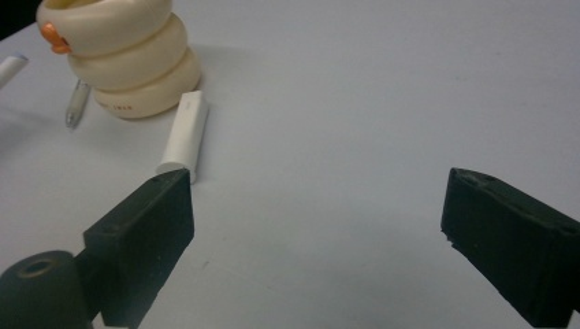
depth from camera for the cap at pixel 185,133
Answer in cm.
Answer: 22.3
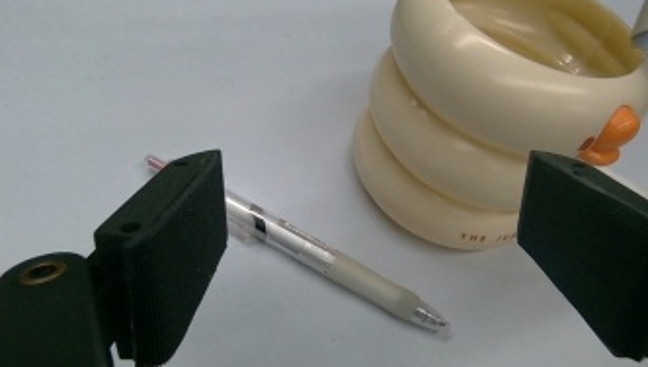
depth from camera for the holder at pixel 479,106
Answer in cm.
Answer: 13.4
